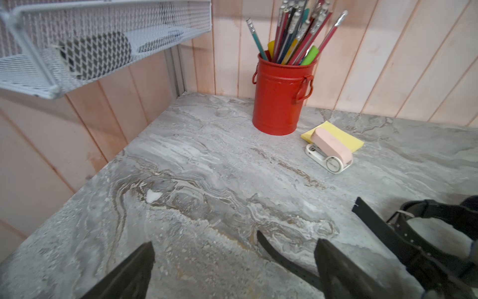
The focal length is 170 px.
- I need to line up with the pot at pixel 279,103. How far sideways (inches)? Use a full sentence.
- Centering the tool tip on the pot at pixel 279,103 calls for a sideways translation of 2.8 inches to the right.
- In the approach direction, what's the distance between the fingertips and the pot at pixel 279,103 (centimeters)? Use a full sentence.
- Along the gripper's pointing direction, the pot at pixel 279,103 lies ahead of the fingertips by 21.2 centimeters.
